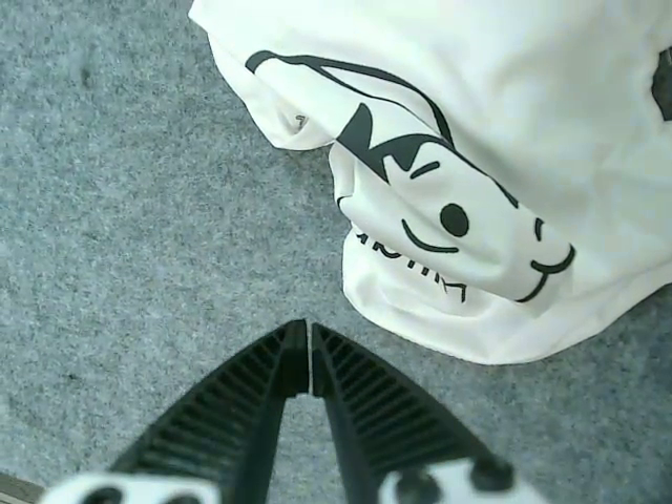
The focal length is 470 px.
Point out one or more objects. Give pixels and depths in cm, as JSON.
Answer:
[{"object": "crumpled white shirt", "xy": [504, 158], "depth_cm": 16.0}]

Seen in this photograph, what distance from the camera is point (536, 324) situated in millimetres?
188

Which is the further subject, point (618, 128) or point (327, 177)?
point (327, 177)

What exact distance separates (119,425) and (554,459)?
8.74 inches

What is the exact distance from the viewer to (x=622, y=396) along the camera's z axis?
0.204 meters

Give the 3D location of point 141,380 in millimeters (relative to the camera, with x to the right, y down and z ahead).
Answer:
(-103, 68, 253)

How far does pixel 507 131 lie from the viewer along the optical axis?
0.523 feet

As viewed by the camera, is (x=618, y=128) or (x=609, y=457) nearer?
(x=618, y=128)

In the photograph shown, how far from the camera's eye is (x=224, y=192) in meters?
0.226

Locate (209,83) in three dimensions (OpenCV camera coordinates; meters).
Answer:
(-0.057, -0.078, 0.219)

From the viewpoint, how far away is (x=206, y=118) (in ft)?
0.728

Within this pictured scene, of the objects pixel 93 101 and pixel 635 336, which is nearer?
pixel 635 336

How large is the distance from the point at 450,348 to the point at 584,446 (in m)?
0.075

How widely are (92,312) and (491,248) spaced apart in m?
0.211

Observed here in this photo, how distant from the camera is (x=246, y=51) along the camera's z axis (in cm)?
15.8

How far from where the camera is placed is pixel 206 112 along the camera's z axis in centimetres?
22.1

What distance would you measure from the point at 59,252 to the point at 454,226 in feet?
0.692

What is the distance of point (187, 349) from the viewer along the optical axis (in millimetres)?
245
